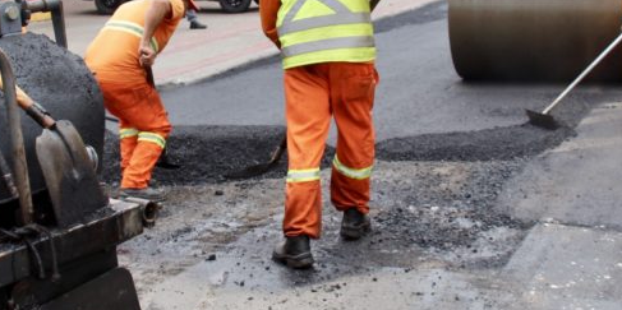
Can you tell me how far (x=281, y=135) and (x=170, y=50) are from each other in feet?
20.0

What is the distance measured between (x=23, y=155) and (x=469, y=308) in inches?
82.3

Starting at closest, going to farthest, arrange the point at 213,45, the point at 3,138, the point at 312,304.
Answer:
the point at 3,138
the point at 312,304
the point at 213,45

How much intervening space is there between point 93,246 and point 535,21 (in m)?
6.80

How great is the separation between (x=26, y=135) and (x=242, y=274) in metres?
1.85

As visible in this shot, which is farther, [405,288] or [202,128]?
[202,128]

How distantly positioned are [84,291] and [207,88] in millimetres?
7263

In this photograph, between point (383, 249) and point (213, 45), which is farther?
point (213, 45)

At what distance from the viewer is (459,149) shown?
759 centimetres

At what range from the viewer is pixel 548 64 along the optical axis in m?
10.2

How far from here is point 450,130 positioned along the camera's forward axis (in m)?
8.41

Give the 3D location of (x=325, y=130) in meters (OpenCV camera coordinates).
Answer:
(0.06, -0.11, 5.43)

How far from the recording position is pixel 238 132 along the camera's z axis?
8.48 metres

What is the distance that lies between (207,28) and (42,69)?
1263cm

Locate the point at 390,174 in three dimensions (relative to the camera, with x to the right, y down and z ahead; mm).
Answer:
(443, 106, 7051)

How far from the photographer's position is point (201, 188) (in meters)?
6.97

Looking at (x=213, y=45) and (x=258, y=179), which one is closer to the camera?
(x=258, y=179)

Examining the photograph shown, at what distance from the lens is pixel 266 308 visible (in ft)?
16.3

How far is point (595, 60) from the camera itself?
30.6 feet

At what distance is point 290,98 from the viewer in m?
5.52

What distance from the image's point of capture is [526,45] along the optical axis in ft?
33.2

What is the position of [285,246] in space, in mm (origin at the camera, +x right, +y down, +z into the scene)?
(-112, 398, 5435)

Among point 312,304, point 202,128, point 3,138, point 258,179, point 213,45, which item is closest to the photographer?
point 3,138
